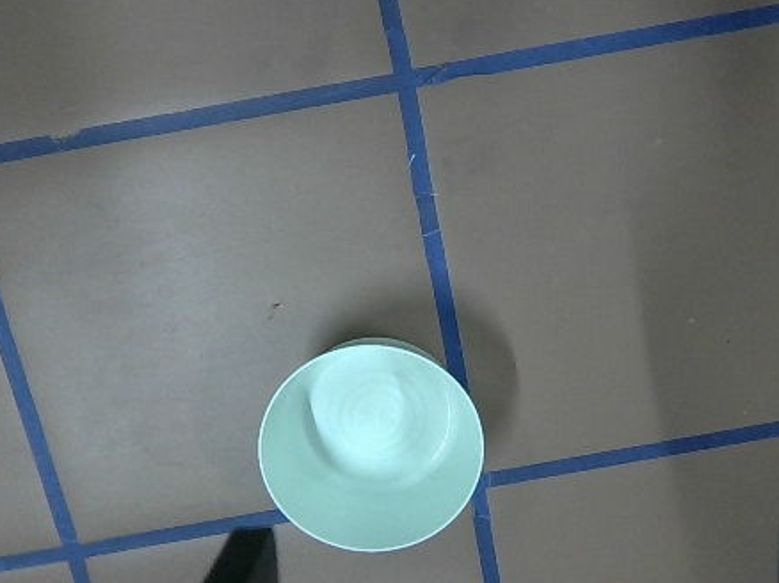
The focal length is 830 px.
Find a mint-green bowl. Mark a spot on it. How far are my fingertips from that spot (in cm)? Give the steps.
Where the fingertips would meet: at (523, 541), depth ≈ 16.0 cm
Mint-green bowl: at (370, 441), depth ≈ 48.0 cm
Forward = object depth − fingertip depth = 48.0 − 16.0 = 32.0 cm
Right of the fingertips ≈ -6.5 cm
Down from the fingertips ≈ 5.7 cm
Total distance = √(forward² + right² + down²) = √(32.0² + (-6.5)² + 5.7²) = 33.1 cm
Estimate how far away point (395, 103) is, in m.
0.437
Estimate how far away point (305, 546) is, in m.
0.496
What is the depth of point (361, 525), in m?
0.460
